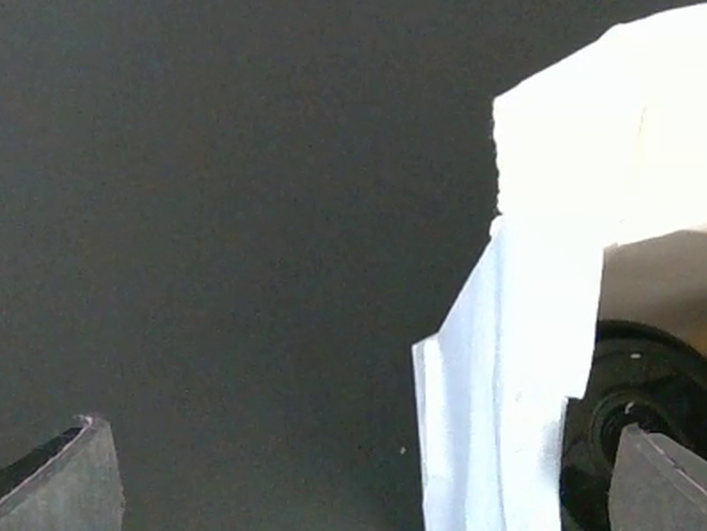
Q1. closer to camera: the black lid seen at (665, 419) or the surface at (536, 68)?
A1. the black lid seen at (665, 419)

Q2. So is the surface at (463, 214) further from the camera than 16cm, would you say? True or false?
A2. true

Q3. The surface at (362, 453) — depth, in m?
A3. 0.344m

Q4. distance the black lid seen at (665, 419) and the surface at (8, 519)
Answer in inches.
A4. 7.3in

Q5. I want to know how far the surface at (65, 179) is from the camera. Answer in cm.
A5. 37.4cm

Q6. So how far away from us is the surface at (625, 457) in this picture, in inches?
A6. 3.6in

